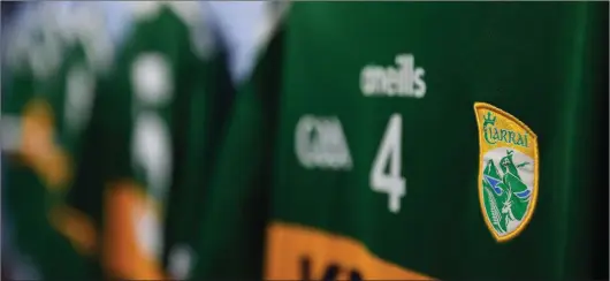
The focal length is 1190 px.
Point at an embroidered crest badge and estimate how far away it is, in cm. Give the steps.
Pixel: (505, 171)
Edge pixels: (498, 108), (511, 238)
Apparent size = sqrt((511 - 498)^2 + (238 - 108)^2) = 131 px
True size ≈ 8.6 cm
Distance = focal length * true size / apparent size = 1190 * 8.6 / 131 = 78.1 cm
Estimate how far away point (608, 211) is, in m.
0.771
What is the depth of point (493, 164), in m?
0.793
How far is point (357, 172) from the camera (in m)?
0.957
